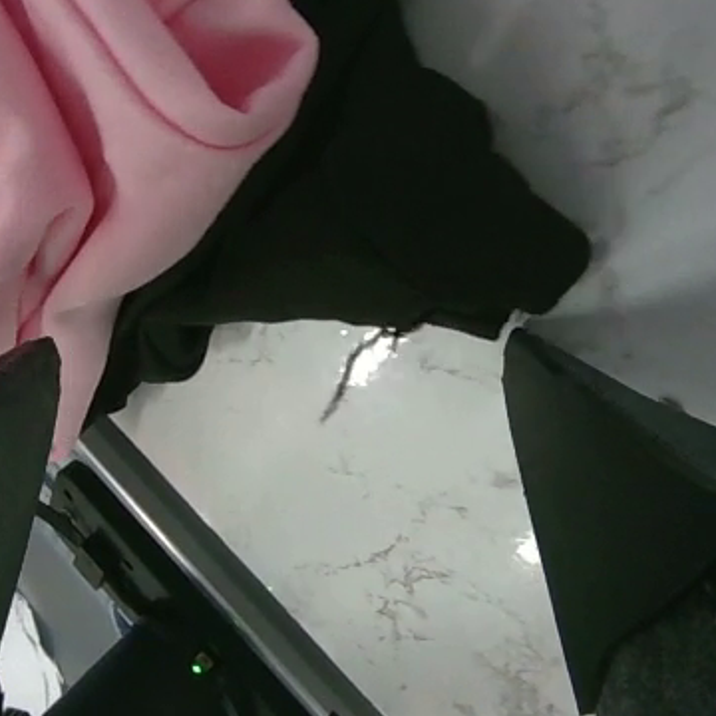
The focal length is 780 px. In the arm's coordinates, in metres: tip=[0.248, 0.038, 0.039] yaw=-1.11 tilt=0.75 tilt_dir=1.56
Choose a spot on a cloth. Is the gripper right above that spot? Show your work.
Cloth: at (26, 60)
Where the gripper would land: (373, 285)
Gap right in the picture ≈ -0.037 m
Gap up in the picture ≈ 0.055 m
Picture right, in the arm's axes = (cos(yaw), sin(yaw)) = (cos(-1.11), sin(-1.11)) = (0.445, -0.896)
Picture up, in the arm's axes = (-sin(yaw), cos(yaw)) = (0.896, 0.445)
Move = gap right · picture right + gap up · picture up = -0.037 · (0.445, -0.896) + 0.055 · (0.896, 0.445) = (0.033, 0.058) m
Goal = tip + move = (0.248, 0.038) + (0.033, 0.058) = (0.281, 0.096) m
Distance to move = √(0.033² + 0.058²) = 0.067 m
Lined up (within 0.02 m)? 0.067 ≥ 0.02, so no
